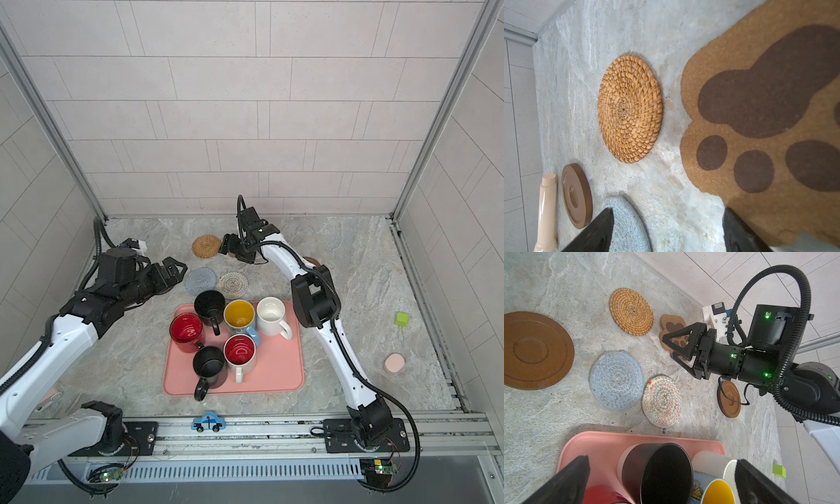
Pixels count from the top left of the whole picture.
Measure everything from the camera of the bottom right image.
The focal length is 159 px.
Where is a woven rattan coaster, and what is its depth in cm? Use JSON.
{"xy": [631, 311], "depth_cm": 35.9}
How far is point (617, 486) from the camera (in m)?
0.26
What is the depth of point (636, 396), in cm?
31.7
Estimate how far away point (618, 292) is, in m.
0.35
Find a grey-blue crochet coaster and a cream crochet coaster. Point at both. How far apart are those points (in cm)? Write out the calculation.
Grey-blue crochet coaster: pixel (616, 380), depth: about 30.1 cm
Cream crochet coaster: pixel (661, 400), depth: about 35.1 cm
Gap across the image: about 9.6 cm
Depth gap = 35.1 - 30.1 = 5.0 cm
Straight-line distance = sqrt(gap across the image^2 + depth gap^2) = sqrt(9.6^2 + 5.0^2) = 10.8 cm
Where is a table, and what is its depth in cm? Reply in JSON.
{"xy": [517, 258], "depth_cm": 25.8}
